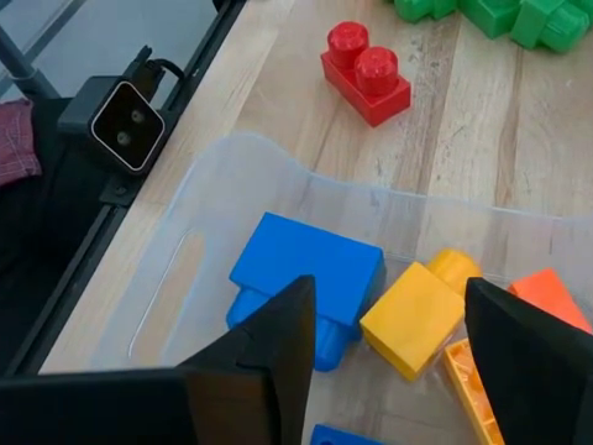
**If the wrist camera were rolled a full turn about its viewing axis before the shot, which side of the yellow brick seen at [424, 308] would the blue block seen at [304, 255] appear on, right or left?**
left

**If crop_x is updated from the yellow brick seen at [424, 308]'s center x to the blue block seen at [304, 255]'s center x, does the crop move toward the right or left?**
left

